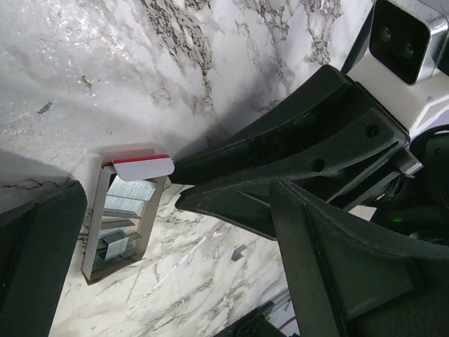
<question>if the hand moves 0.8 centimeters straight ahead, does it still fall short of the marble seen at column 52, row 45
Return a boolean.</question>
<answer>true</answer>
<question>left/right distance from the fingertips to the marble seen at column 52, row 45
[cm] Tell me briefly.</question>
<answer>Best guess: 4.3 centimeters to the left.</answer>
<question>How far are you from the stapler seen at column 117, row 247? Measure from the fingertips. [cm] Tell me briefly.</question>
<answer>Around 6.3 centimeters, I'd say.</answer>
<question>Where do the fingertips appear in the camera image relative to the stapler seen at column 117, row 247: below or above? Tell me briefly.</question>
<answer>In the camera image, the fingertips are above the stapler seen at column 117, row 247.</answer>
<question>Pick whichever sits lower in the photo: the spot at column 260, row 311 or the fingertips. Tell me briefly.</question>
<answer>In the photo, the spot at column 260, row 311 appears lower than the fingertips.</answer>
